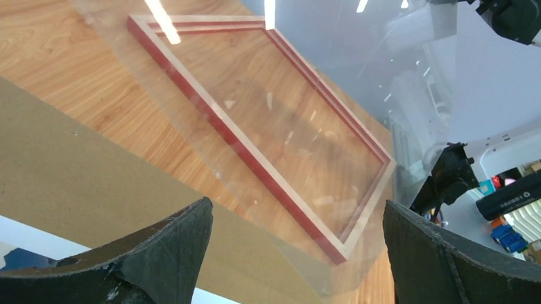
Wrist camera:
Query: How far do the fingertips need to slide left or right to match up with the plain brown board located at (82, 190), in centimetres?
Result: 17 cm left.
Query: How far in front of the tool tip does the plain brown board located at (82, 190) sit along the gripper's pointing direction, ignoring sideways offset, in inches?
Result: Approx. 2 in.
